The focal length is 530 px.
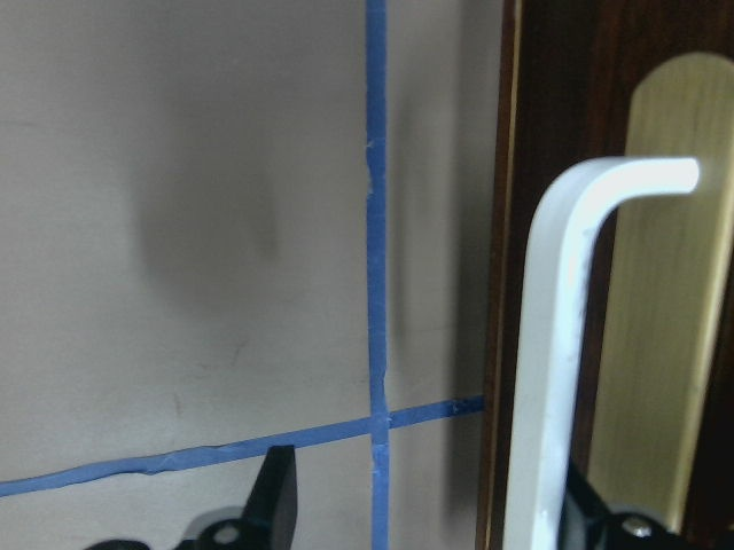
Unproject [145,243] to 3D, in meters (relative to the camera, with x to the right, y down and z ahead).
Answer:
(-0.097, -0.015, 0.229)

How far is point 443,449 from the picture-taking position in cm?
30.5

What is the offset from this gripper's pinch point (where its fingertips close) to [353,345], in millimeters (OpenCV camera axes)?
(-21, -23, 111)

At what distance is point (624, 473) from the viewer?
0.15m

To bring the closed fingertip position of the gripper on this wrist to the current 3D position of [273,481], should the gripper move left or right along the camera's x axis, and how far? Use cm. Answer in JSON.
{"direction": "left", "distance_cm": 3.6}

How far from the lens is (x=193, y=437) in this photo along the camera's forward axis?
10.08 inches

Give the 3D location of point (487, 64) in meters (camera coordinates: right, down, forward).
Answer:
(0.057, -0.104, 0.259)

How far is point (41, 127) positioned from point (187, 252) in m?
0.07

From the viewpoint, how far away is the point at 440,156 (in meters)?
0.26

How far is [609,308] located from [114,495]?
233 millimetres

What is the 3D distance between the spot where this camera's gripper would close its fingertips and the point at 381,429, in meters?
0.13

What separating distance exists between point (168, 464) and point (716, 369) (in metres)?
0.23

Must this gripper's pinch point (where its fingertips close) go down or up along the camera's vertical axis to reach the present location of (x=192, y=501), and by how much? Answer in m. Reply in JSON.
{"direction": "down", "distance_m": 0.054}

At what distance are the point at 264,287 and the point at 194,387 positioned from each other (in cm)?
5.8

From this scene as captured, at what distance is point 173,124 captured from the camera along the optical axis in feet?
0.73

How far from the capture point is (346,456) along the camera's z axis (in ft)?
0.94

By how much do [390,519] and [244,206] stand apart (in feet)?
0.64

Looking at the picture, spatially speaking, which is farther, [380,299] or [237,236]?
[380,299]

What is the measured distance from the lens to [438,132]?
259 mm

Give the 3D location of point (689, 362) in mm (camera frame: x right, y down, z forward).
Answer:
(78, 21, 129)

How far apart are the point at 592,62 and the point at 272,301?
165mm

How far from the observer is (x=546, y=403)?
126 millimetres

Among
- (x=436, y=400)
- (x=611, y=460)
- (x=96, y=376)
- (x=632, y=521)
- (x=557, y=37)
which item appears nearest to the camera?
(x=632, y=521)

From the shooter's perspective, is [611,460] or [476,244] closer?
[611,460]

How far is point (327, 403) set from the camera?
0.901ft

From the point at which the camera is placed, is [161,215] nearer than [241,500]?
Yes

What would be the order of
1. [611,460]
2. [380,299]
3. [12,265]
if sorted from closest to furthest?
[611,460]
[12,265]
[380,299]
